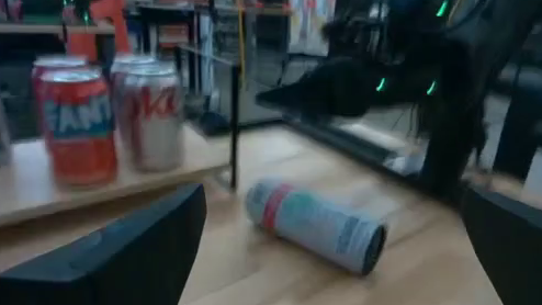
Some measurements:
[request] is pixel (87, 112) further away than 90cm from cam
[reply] no
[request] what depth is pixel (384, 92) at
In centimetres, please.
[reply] 37.8
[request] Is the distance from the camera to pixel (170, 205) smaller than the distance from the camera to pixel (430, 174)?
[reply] yes
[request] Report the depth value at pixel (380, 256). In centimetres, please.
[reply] 37.8
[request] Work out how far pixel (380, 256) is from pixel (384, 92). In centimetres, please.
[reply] 17.7
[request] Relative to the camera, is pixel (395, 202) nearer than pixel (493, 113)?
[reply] yes
